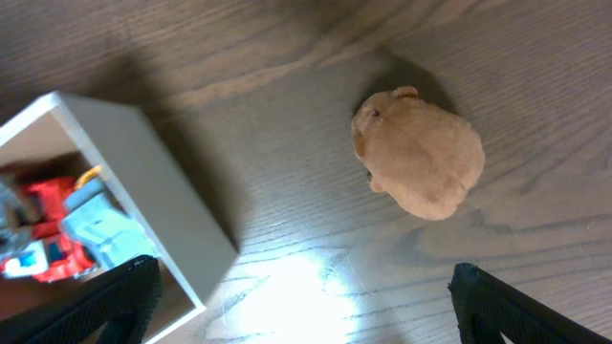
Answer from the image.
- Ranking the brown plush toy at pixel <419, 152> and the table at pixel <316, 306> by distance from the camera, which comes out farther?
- the table
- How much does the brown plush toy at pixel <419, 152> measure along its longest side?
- around 10.8cm
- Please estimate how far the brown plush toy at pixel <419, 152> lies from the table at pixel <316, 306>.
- around 19.5cm
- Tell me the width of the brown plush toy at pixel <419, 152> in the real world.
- around 7.7cm
